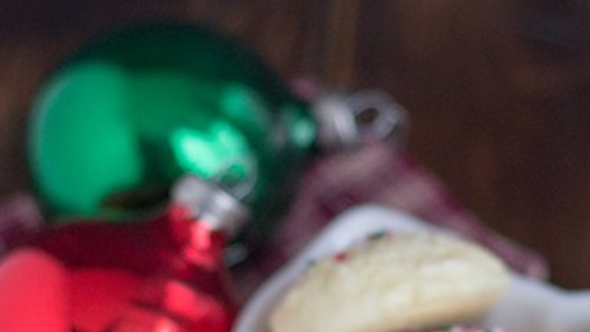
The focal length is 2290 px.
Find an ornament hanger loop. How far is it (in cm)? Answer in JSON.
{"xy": [357, 118], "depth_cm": 58.3}
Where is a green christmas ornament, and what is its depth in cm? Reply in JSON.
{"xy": [183, 123], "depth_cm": 53.9}
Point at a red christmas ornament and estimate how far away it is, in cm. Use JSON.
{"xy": [97, 318], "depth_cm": 49.0}
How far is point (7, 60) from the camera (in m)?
0.630
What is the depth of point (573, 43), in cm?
63.4
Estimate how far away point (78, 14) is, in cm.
64.2
